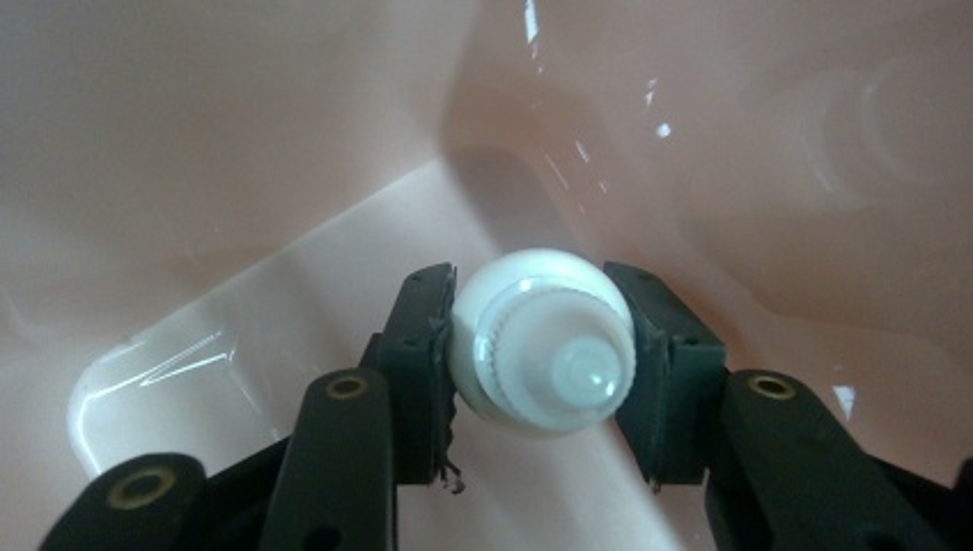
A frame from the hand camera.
the white bottle near column 542, row 347 measured width	29 mm.
